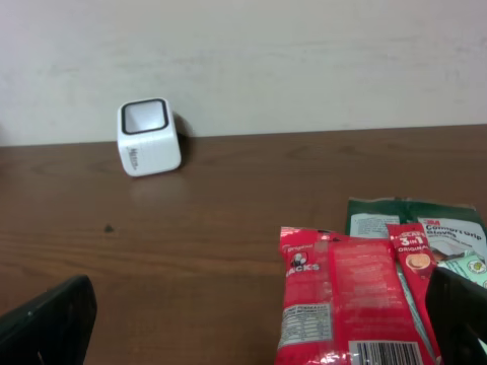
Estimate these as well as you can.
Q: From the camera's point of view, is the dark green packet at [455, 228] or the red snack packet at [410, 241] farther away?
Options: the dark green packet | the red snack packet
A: the dark green packet
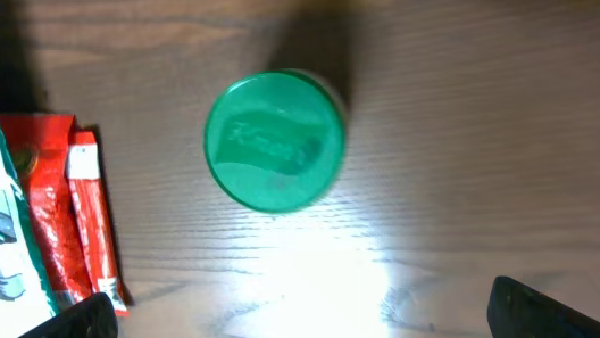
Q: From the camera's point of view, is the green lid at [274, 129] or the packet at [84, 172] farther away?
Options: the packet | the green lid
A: the packet
